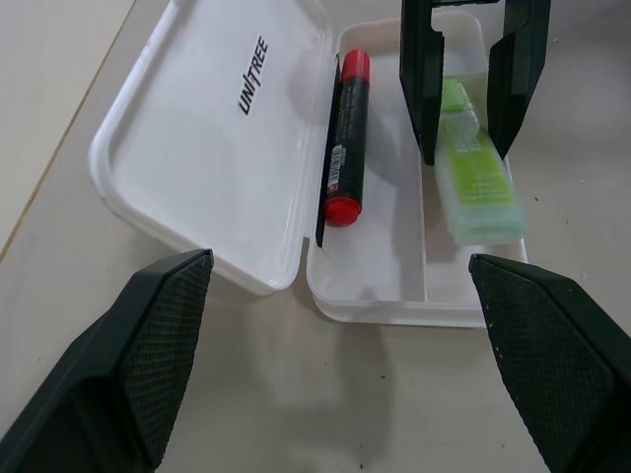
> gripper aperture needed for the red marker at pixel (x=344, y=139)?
1.6cm
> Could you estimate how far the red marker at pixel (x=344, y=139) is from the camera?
20.2cm
